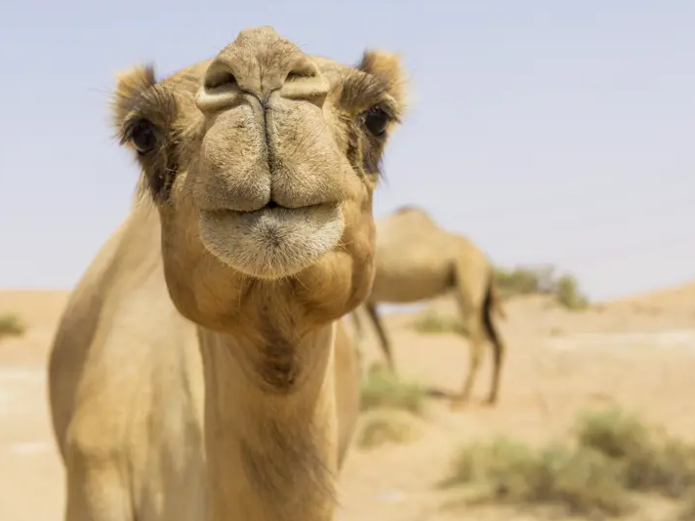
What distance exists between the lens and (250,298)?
81.5 inches

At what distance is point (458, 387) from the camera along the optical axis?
13.3 meters

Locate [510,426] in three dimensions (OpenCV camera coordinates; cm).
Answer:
(181, 185, 1037)

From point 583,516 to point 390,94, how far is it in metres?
4.88

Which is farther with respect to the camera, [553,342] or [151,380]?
[553,342]

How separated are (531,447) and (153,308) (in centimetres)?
582

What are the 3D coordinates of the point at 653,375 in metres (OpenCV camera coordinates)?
(4.18, 1.57, 12.74)

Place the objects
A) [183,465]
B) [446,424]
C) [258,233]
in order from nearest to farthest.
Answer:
[258,233], [183,465], [446,424]

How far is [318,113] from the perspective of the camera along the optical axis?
1.87 metres

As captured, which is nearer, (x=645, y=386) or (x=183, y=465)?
(x=183, y=465)

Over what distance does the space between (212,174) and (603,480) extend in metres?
5.64

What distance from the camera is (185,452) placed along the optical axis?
2.60 metres

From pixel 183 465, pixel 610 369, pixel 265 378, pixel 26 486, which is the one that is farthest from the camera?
pixel 610 369

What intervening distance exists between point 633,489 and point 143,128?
5795 millimetres

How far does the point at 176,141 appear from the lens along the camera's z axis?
2.22 meters

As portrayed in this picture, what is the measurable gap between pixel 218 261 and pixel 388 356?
11.3 meters

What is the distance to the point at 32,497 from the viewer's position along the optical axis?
297 inches

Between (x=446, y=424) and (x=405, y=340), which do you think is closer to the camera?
(x=446, y=424)

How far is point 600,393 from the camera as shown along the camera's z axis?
11.8m

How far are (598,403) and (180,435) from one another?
31.1 ft

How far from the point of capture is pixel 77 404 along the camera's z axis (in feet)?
10.3

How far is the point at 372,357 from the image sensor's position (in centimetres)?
1739

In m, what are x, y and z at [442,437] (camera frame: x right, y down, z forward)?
(0.99, 1.84, 9.64)
